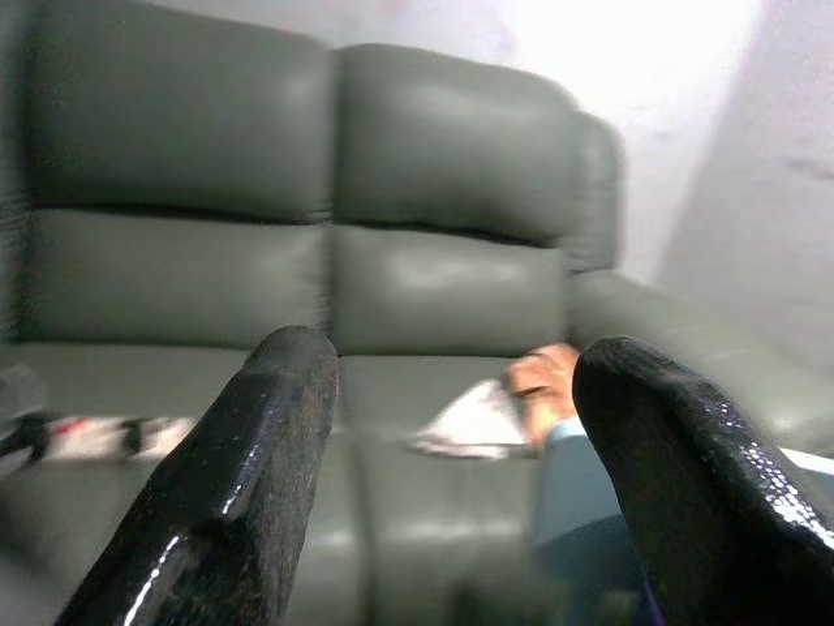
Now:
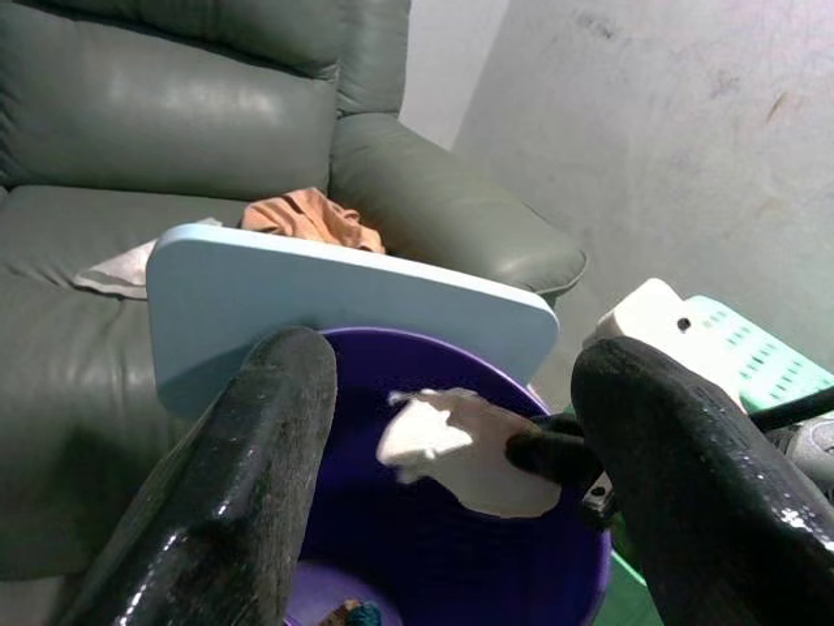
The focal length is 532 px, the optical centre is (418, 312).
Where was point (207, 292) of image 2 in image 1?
[589, 472]
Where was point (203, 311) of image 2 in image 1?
[583, 486]
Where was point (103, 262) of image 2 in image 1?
[427, 424]
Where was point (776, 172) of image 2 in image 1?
out of view
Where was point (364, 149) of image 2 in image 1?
[601, 305]
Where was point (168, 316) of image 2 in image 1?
[556, 491]
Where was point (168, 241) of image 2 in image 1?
[568, 435]
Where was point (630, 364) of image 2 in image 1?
on the gripper
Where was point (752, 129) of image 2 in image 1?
out of view
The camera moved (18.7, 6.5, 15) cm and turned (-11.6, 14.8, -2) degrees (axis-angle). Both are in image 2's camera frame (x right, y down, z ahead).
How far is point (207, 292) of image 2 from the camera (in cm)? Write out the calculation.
Match in image 1: (589, 472)
Lens distortion: small
Corrected for the turn = (589, 472) rotated by (11.6, -14.8, 2) degrees = (439, 358)
Shift in x = 439 - 207 = 232 px
Pixels from centre = 439 - 418 = 21 px
Depth = (focal length * move right - pixels from centre * move ahead) / shift = (532 * 18.7 - 21 * 15) / 232 = (9948.4 - 315) / 232 = 9633.4 / 232 = 41.5 cm
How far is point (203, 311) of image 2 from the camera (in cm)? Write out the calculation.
Match in image 1: (583, 486)
Lens distortion: small
Corrected for the turn = (583, 486) rotated by (11.6, -14.8, 2) degrees = (433, 370)
Shift in x = 433 - 203 = 230 px
Pixels from centre = 433 - 418 = 15 px
Depth = (focal length * move right - pixels from centre * move ahead) / shift = (532 * 18.7 - 15 * 15) / 230 = (9948.4 - 225) / 230 = 9723.4 / 230 = 42.3 cm
